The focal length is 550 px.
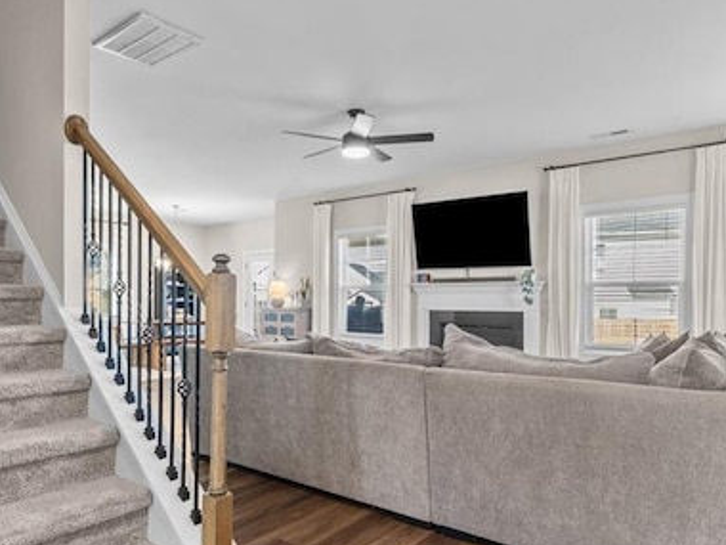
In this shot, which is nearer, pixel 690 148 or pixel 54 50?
pixel 54 50

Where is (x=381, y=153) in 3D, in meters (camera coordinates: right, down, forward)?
(0.14, -0.99, 4.69)

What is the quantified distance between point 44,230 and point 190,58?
164 centimetres

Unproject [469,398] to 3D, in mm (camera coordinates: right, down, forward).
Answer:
(457, 555, 2382)

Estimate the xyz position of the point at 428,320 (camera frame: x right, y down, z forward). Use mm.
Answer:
(788, 597, 6689)

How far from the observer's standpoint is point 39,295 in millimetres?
2551

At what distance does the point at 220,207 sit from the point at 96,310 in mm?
6735

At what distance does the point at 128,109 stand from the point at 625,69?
380 centimetres

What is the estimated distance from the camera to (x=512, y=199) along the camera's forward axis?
240 inches

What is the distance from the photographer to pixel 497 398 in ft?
7.59

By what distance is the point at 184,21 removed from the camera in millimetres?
3214

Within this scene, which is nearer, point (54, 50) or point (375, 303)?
point (54, 50)

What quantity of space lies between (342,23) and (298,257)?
5226 millimetres

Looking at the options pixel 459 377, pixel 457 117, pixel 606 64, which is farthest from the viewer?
pixel 457 117

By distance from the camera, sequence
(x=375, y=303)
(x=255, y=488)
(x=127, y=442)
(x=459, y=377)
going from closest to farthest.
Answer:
(x=127, y=442), (x=459, y=377), (x=255, y=488), (x=375, y=303)

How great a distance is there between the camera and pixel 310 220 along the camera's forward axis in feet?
26.6

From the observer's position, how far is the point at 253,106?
4.52 metres

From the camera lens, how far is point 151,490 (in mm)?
1892

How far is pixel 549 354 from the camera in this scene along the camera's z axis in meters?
5.69

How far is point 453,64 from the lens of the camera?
12.4 feet

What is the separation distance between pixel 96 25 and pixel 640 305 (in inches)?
200

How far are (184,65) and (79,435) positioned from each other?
2.72 meters

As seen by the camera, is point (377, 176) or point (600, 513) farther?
point (377, 176)
